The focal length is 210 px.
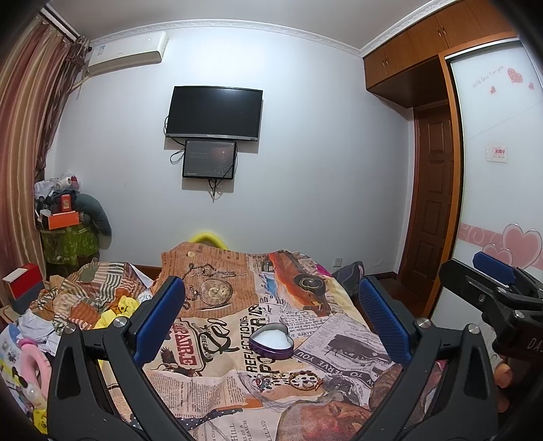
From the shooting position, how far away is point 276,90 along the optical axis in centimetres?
153.1

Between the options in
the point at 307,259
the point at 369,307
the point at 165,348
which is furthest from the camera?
the point at 307,259

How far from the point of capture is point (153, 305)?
0.08 meters

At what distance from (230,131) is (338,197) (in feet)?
3.56

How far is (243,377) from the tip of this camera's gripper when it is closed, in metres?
0.32

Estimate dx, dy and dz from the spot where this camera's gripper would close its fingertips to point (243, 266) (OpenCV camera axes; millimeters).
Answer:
(-137, 193, 838)

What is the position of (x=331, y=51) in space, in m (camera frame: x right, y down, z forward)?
(0.604, -1.697, 1.544)

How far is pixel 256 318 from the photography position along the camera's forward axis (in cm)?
51.3

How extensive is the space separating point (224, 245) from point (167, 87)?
1441 mm

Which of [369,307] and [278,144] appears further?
[278,144]

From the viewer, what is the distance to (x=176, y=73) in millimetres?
1318

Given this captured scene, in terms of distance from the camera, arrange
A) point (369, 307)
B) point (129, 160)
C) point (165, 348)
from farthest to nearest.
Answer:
point (129, 160) → point (165, 348) → point (369, 307)

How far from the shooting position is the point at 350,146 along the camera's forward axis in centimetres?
175.5

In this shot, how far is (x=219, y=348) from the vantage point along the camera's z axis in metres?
0.40

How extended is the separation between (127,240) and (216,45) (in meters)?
1.89

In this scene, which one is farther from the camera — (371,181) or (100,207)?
(371,181)

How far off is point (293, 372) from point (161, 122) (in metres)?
1.77

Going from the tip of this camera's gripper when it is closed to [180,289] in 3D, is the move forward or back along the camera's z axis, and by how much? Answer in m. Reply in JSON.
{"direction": "back", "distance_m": 0.028}

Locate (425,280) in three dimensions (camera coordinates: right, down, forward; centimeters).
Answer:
(155.7, 63.2, 163.0)

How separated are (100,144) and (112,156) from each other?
20.2 cm

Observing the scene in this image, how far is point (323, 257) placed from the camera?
189.7 centimetres

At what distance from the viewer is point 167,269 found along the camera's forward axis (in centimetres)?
77.7

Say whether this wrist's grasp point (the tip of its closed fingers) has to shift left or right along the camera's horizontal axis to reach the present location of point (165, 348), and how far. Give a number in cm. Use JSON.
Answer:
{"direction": "left", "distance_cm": 23.8}

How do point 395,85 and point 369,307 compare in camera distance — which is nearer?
point 369,307

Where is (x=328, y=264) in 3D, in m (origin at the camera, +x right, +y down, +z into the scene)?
(0.540, 0.438, 1.924)

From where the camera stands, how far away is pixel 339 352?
0.39 m

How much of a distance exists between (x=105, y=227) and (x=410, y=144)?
314.6 cm
